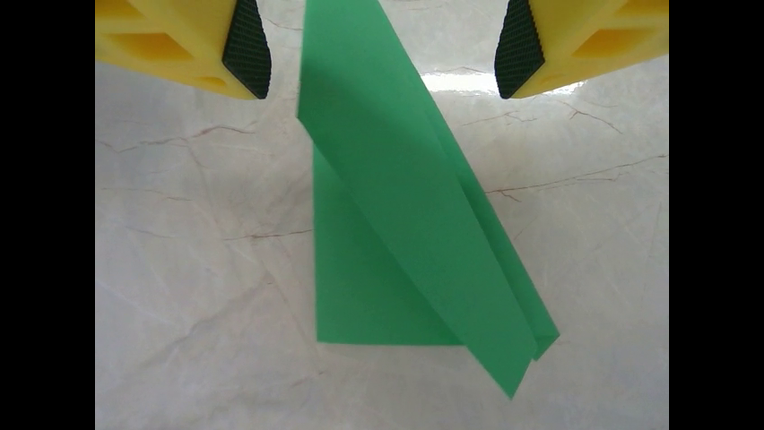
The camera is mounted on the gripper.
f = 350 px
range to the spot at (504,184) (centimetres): 13
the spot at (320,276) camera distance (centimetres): 13
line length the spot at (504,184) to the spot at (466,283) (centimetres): 4
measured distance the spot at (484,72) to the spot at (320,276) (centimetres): 10
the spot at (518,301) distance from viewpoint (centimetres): 12
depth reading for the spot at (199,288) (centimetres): 14
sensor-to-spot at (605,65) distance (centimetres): 7
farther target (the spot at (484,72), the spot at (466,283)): spot at (484,72)
